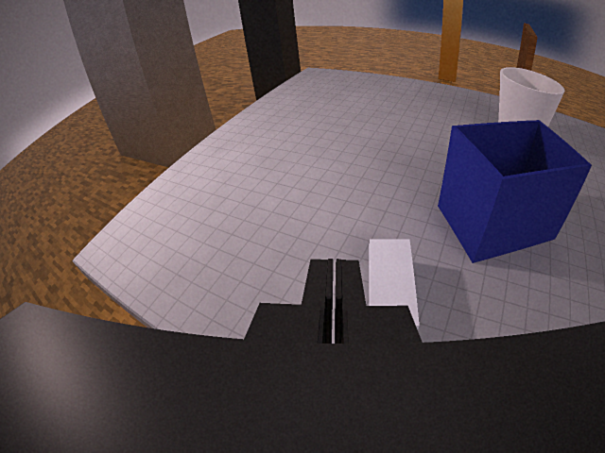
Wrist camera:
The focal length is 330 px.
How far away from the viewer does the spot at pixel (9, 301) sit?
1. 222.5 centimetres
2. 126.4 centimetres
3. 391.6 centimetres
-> 2. 126.4 centimetres
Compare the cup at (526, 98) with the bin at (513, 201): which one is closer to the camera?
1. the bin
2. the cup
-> 1. the bin
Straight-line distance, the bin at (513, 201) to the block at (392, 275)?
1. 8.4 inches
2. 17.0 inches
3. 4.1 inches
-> 3. 4.1 inches
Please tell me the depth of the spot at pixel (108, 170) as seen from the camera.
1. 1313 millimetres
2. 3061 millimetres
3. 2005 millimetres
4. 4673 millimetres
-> 3. 2005 millimetres
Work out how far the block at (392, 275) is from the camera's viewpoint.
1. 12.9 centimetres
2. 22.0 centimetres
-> 2. 22.0 centimetres
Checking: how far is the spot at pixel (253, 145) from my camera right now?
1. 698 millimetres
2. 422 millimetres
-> 2. 422 millimetres
